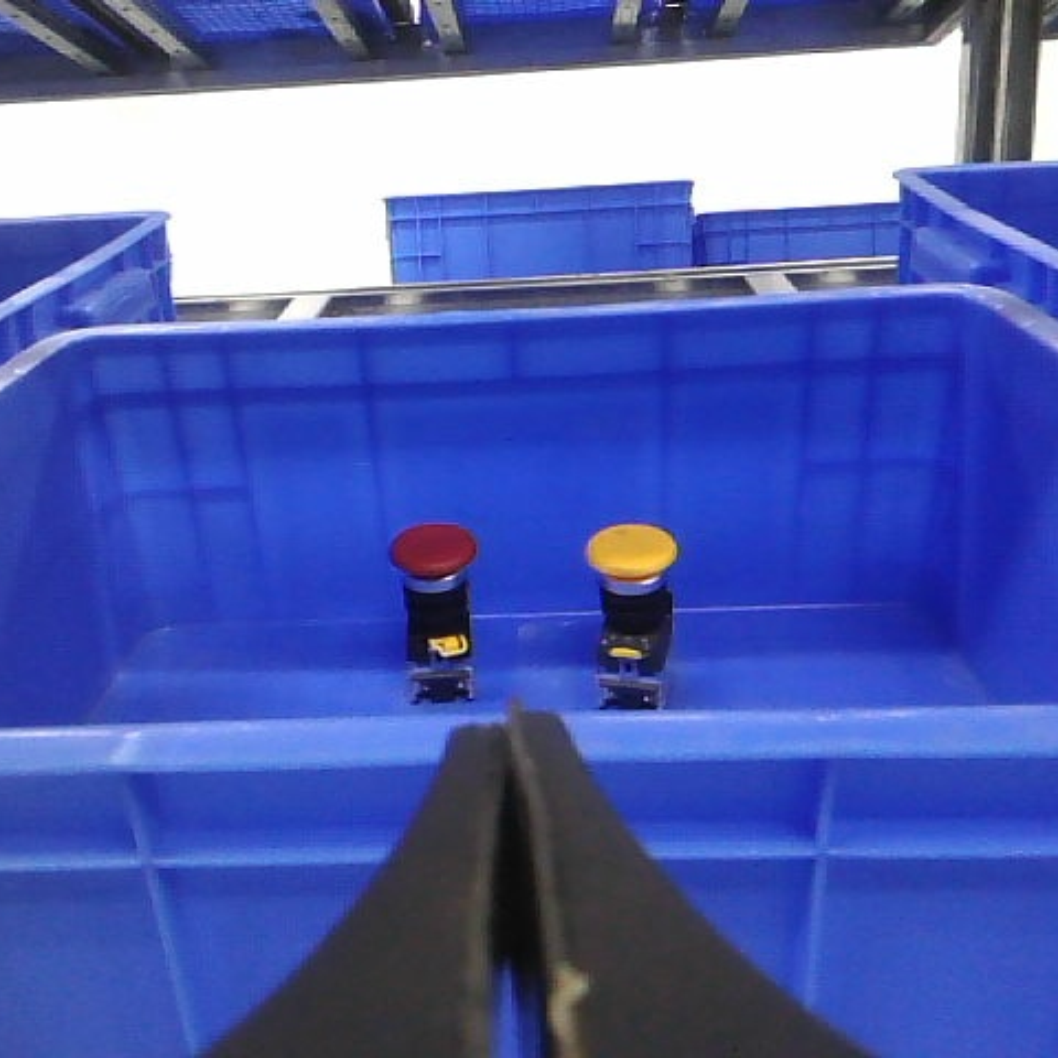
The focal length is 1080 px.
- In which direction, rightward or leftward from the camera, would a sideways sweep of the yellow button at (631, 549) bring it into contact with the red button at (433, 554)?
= leftward
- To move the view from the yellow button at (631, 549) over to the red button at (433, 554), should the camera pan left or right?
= left
